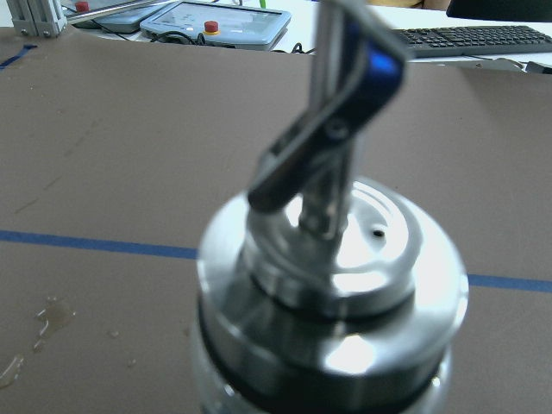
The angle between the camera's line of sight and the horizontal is 42 deg.
